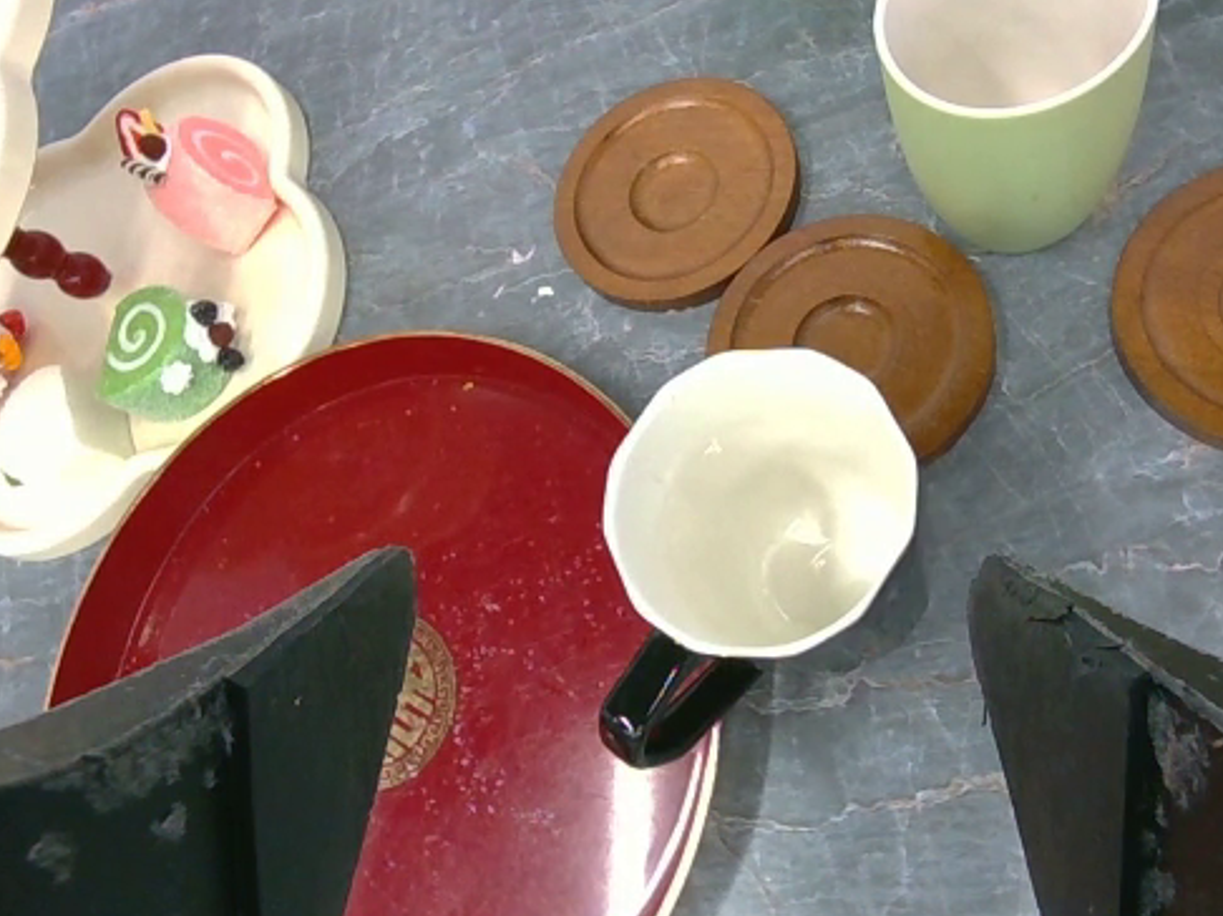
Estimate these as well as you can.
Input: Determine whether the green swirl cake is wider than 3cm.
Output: Yes.
